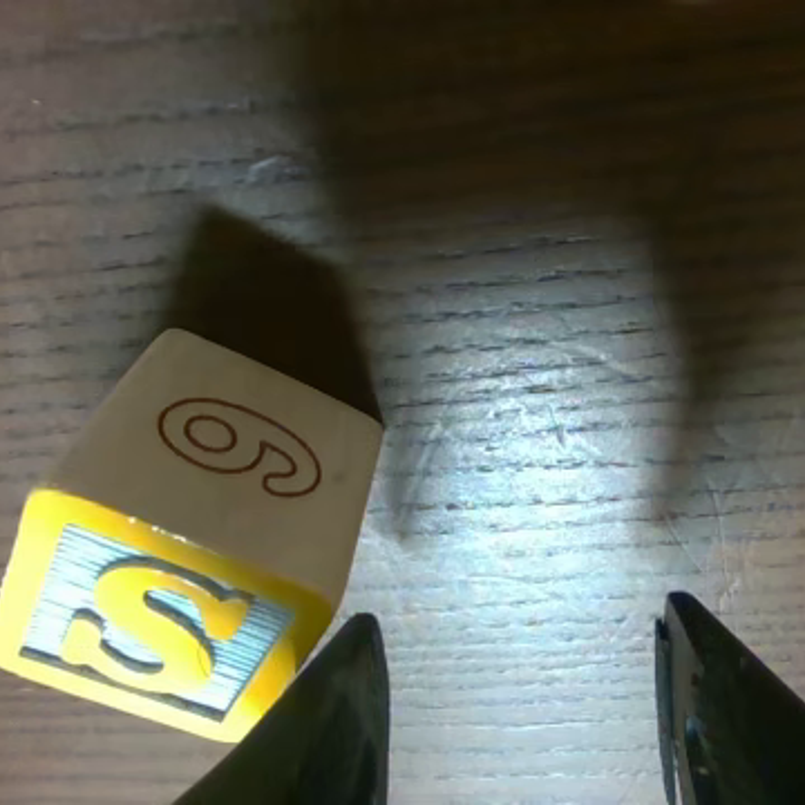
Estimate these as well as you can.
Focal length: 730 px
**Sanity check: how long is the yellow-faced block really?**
0.042 meters.

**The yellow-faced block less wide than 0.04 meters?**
Yes.

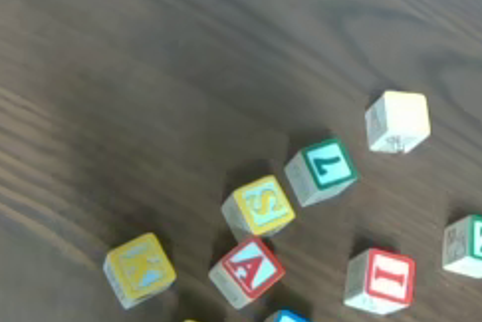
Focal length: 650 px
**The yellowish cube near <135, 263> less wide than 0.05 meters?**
Yes.

